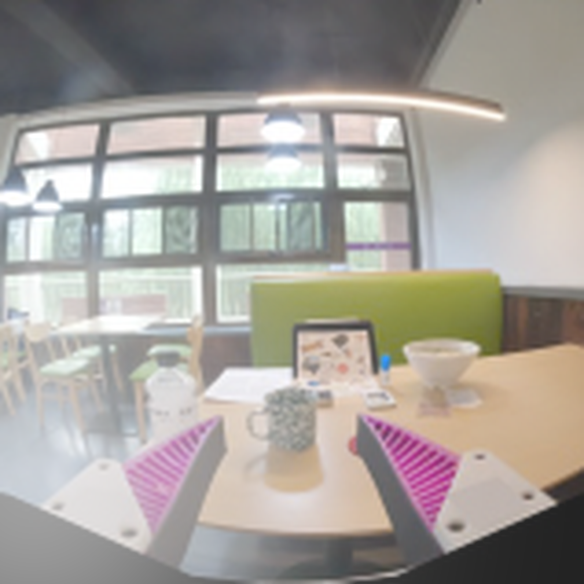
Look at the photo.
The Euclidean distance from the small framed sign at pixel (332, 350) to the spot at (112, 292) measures 2.71 meters.
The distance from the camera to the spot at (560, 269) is 1.06 meters.
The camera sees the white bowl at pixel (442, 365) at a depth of 0.67 meters.
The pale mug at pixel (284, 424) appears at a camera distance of 0.49 meters.
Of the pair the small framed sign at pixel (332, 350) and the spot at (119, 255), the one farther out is the spot at (119, 255).
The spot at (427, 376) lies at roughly 0.71 meters from the camera.
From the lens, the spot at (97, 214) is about 2.75 meters away.
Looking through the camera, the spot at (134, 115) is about 2.66 meters away.
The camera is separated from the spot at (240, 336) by 2.56 meters.
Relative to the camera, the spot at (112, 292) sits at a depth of 2.83 meters.
